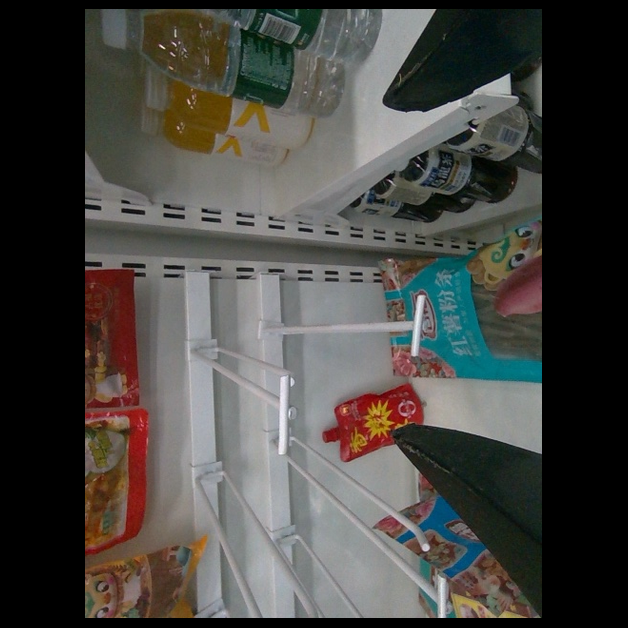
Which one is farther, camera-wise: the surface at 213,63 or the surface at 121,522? The surface at 121,522
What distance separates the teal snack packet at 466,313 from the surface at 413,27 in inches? ~13 inches
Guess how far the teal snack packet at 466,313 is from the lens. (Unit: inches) ~20 inches
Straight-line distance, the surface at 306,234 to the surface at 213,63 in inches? ~11 inches
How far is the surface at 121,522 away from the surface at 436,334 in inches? ~18 inches
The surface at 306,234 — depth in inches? ~24 inches
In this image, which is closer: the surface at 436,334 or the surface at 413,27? The surface at 413,27
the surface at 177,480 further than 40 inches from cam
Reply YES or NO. NO
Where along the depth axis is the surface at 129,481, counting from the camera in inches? ~16 inches
